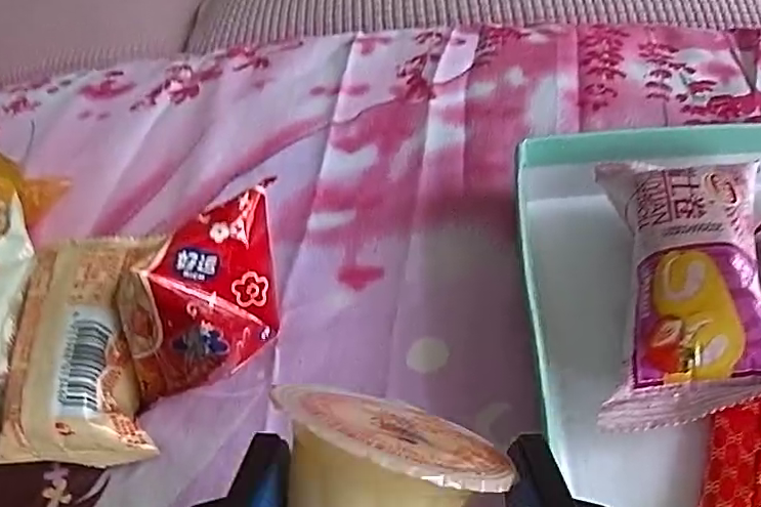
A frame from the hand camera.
### Wedging a spacer between the jelly cup and the barcode, should it be placed just left or right of the jelly cup in the image?
Left.

### Put a dot at the midpoint of the pink-and-purple cake packet at <698, 301> and the jelly cup: is the jelly cup to the dot's left or right?
Left.

### After exchanging the positions of the pink-and-purple cake packet at <698, 301> and the jelly cup, would the camera see the jelly cup as the nearer of the two?
No.

### A tight bounding box around the pink-and-purple cake packet at <698, 301> must grow to also include the barcode. Which side edge has to be pushed outward, the left or right one?
Left.

### If the picture were mirrored top-to-bottom, would the pink-and-purple cake packet at <698, 301> then sit nearer the bottom edge than the jelly cup?
Yes.

### If the image were rotated 180 degrees, which side would the red triangular pouch be on, left or right?
Right.

